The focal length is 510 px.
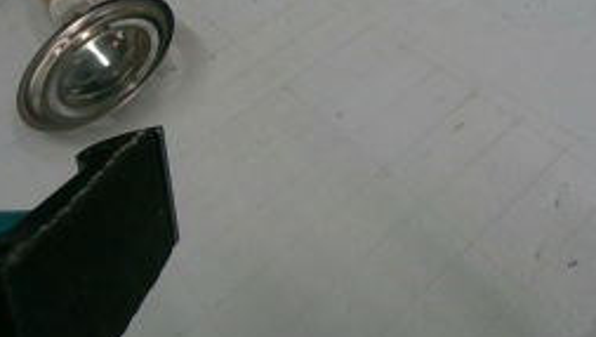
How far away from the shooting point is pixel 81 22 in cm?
23.8

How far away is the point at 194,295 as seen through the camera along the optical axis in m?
0.165

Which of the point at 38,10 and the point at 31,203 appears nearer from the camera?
the point at 31,203

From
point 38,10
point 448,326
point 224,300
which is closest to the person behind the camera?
point 448,326

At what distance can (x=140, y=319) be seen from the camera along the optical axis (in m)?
0.164

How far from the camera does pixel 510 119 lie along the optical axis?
0.175 meters

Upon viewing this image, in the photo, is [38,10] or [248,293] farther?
[38,10]

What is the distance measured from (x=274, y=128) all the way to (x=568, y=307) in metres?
0.115

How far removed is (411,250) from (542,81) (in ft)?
0.279

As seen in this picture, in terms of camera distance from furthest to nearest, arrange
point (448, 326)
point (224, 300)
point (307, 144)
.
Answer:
point (307, 144), point (224, 300), point (448, 326)

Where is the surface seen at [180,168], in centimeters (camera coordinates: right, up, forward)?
(-4.2, 0.0, 19.5)

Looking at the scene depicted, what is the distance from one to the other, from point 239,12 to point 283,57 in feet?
0.137

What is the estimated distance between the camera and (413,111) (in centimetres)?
18.6

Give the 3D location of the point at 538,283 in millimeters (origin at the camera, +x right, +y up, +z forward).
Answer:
(69, -33, 142)

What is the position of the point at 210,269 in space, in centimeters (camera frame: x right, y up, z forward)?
(-2.7, -3.1, 16.8)

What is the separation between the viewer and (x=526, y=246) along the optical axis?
0.148 m

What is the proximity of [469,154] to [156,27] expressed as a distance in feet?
0.489

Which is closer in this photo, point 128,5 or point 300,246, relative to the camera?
point 300,246

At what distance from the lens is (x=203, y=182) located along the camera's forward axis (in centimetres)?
18.9

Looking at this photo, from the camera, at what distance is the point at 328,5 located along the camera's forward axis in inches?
9.09

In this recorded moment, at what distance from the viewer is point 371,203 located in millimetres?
168

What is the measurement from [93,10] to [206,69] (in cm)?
6.4

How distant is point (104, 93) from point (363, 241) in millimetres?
128
